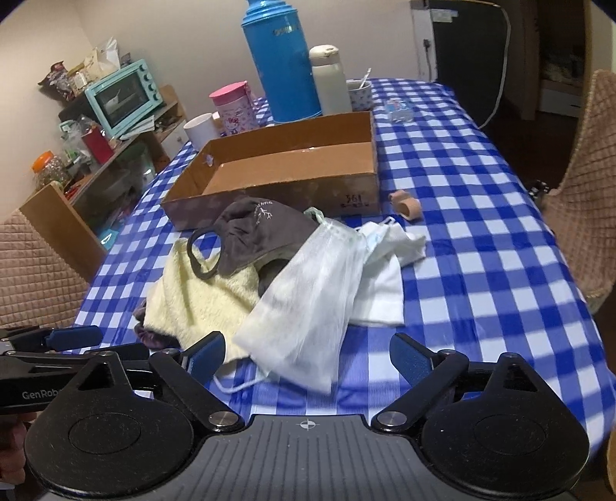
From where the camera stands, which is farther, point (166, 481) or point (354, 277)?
point (354, 277)

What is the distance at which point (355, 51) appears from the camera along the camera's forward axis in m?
1.005

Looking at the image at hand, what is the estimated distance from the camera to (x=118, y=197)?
3.641ft

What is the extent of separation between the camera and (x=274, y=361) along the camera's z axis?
23.6cm

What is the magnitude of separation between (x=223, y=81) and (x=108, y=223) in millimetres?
870

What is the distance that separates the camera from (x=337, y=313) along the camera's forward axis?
0.245m

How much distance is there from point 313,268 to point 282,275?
30mm

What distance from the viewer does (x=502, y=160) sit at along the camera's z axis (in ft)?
1.296

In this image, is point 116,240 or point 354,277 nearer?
point 354,277

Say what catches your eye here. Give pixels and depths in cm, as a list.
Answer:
- pouch [308, 301]: 24.7 cm

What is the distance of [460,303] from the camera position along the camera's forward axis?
0.265 metres

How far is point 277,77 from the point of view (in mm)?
519

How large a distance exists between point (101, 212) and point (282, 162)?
1048 mm

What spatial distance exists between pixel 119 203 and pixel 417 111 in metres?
1.252

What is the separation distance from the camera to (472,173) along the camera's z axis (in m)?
0.388

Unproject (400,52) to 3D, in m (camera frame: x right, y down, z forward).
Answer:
(0.415, -0.954, 0.972)

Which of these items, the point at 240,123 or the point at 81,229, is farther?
the point at 81,229

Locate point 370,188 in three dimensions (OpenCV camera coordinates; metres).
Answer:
(0.077, -0.096, 0.341)
